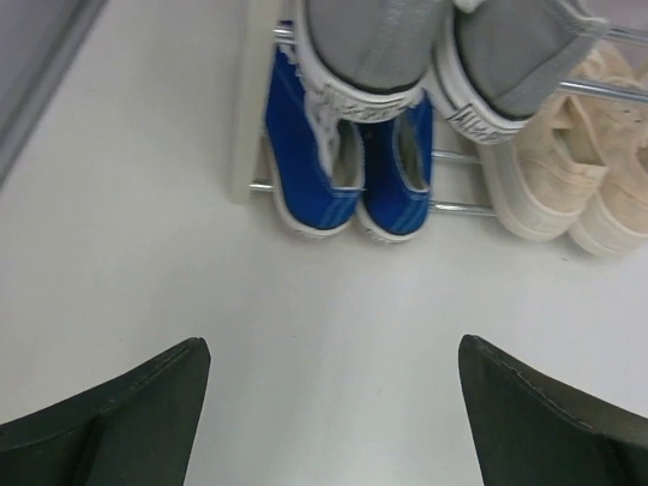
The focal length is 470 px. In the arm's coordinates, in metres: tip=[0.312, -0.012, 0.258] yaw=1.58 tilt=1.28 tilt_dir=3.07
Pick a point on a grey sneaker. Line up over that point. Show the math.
Grey sneaker: at (503, 57)
Where the gripper would land: (263, 429)
Error right in the picture ≈ 0.079 m
Error up in the picture ≈ 0.139 m
Picture right, in the arm's axes = (cos(yaw), sin(yaw)) = (cos(1.58), sin(1.58)) = (-0.009, 1.000)
Picture up, in the arm's axes = (-sin(yaw), cos(yaw)) = (-1.000, -0.009)
Move = error right × picture right + error up × picture up = 0.079 × (-0.009, 1.000) + 0.139 × (-1.000, -0.009) = (-0.140, 0.078) m
Target = tip + move = (0.312, -0.012) + (-0.140, 0.078) = (0.172, 0.066) m
Distance to move = √((-0.140)² + 0.078²) = 0.160 m
Lined up before the move (within 0.02 m)? 0.160 ≥ 0.02, so no
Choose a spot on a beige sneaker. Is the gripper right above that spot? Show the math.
Beige sneaker: at (545, 173)
Where the gripper would land: (263, 429)
Error right in the picture ≈ 0.220 m
Error up in the picture ≈ 0.205 m
Picture right, in the arm's axes = (cos(yaw), sin(yaw)) = (cos(1.58), sin(1.58)) = (-0.009, 1.000)
Picture up, in the arm's axes = (-sin(yaw), cos(yaw)) = (-1.000, -0.009)
Move = error right × picture right + error up × picture up = 0.220 × (-0.009, 1.000) + 0.205 × (-1.000, -0.009) = (-0.207, 0.218) m
Target = tip + move = (0.312, -0.012) + (-0.207, 0.218) = (0.105, 0.206) m
Distance to move = √((-0.207)² + 0.218²) = 0.301 m
Lined up (within 0.02 m)? 0.301 ≥ 0.02, so no
